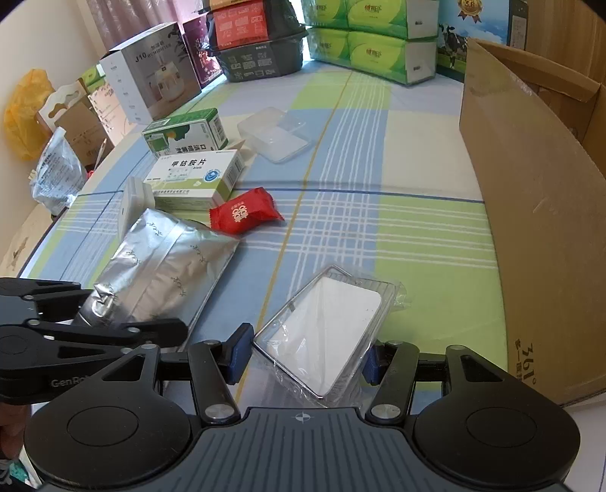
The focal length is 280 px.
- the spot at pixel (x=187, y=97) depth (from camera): 482 millimetres
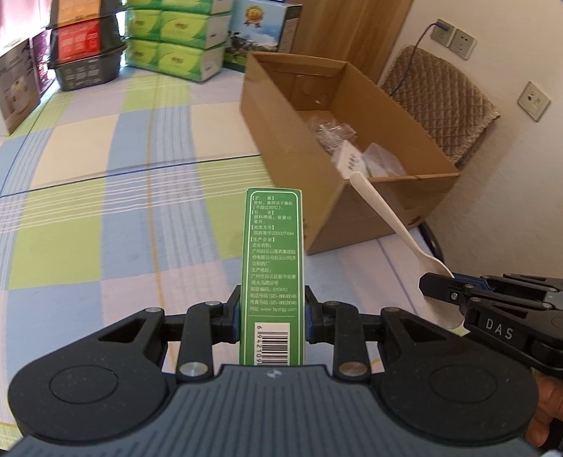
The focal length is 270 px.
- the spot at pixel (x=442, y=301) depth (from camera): 183 millimetres
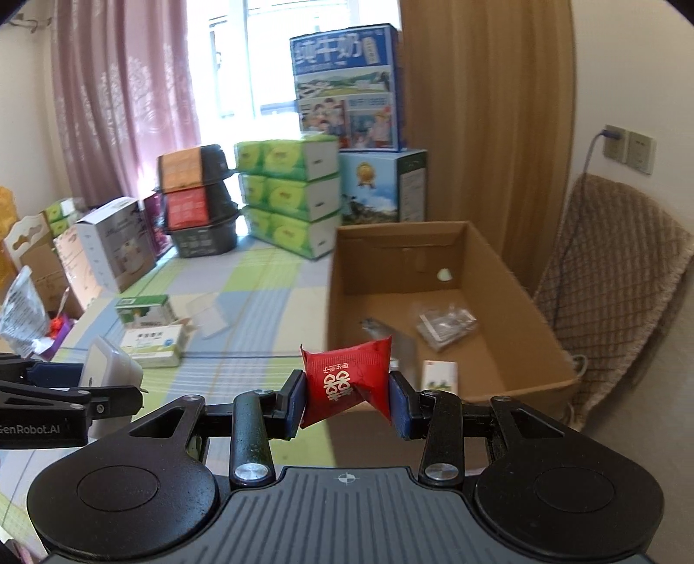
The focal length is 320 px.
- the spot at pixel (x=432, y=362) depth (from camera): 388 millimetres
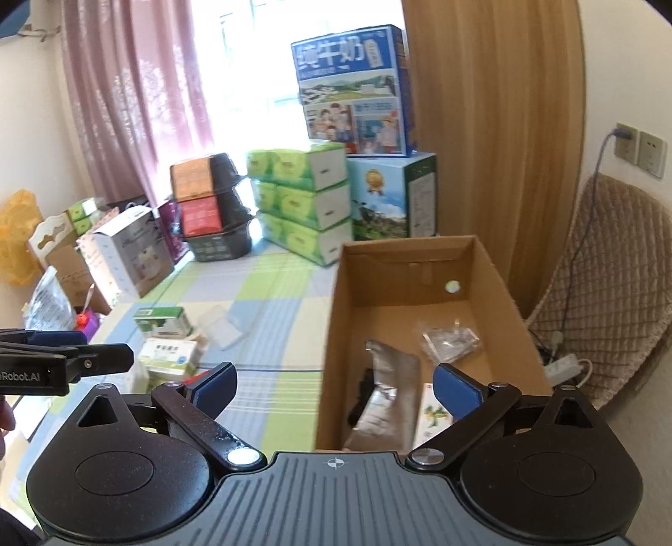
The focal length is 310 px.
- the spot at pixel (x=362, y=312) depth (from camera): 539 millimetres
